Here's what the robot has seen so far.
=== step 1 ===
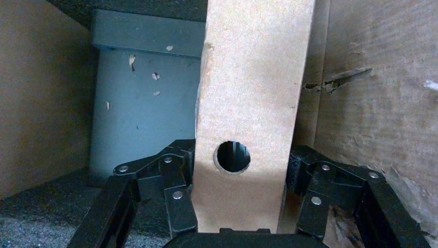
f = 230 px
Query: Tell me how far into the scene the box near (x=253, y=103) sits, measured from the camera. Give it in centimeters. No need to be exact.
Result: 12 centimeters
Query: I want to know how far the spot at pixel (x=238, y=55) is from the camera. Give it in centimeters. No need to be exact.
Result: 12 centimeters
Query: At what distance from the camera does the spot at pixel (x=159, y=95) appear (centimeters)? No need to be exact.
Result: 27 centimeters
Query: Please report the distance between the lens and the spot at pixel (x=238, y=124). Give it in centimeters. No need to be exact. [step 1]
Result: 12 centimeters
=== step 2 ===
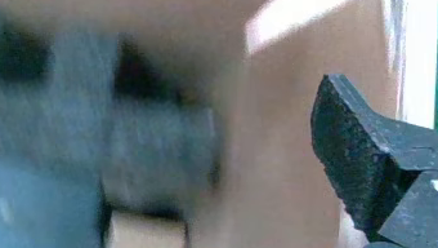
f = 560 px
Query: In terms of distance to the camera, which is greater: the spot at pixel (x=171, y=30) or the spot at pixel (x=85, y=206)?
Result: The spot at pixel (x=85, y=206)
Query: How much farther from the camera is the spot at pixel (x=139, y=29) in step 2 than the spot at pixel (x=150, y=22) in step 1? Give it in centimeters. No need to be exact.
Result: 4 centimeters
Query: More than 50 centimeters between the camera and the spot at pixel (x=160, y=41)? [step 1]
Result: No
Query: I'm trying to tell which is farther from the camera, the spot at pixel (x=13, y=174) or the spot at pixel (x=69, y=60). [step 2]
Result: The spot at pixel (x=13, y=174)
